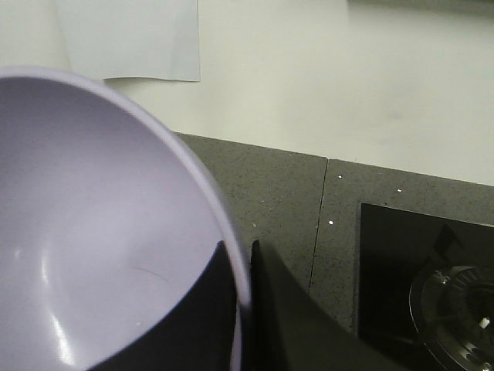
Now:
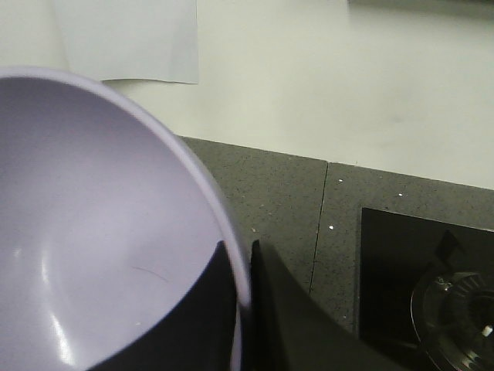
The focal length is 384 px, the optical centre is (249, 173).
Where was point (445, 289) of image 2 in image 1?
[443, 282]
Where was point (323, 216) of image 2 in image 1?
[323, 211]
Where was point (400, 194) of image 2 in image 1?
[399, 190]
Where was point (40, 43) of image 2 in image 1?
[42, 41]
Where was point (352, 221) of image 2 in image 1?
[351, 216]
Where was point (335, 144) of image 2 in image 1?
[334, 140]
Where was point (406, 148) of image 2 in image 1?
[405, 145]
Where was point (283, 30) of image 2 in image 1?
[283, 28]
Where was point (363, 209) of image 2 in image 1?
[362, 204]
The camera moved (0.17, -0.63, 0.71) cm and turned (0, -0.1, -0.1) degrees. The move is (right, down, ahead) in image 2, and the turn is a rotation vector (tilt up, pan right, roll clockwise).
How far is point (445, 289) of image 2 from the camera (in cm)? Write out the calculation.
Match in image 1: (443, 282)
Lens distortion: small
With the camera's turn undone = (443, 282) rotated by (0, 0.1, 0.1) degrees = (444, 282)
Parallax in y = 282 − 289 = -7 px, too small to triangulate
Depth ≈ 46.9 cm
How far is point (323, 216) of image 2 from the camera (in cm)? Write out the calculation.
Match in image 1: (323, 211)
Lens distortion: small
With the camera's turn undone = (323, 211) rotated by (0, 0.1, 0.1) degrees = (324, 211)
Parallax in y = 211 − 216 = -5 px, too small to triangulate
Depth ≈ 58.1 cm
